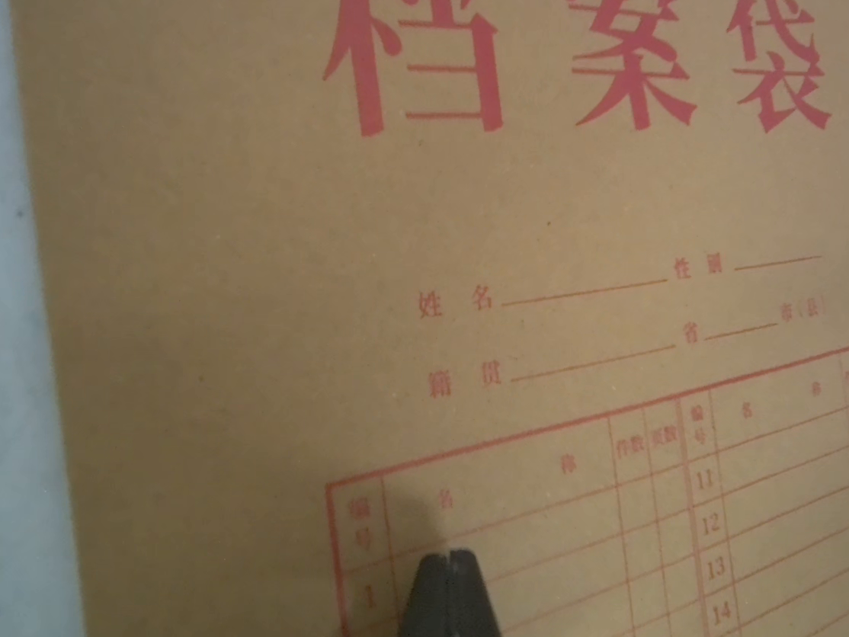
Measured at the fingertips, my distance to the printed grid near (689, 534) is 6.4 cm.
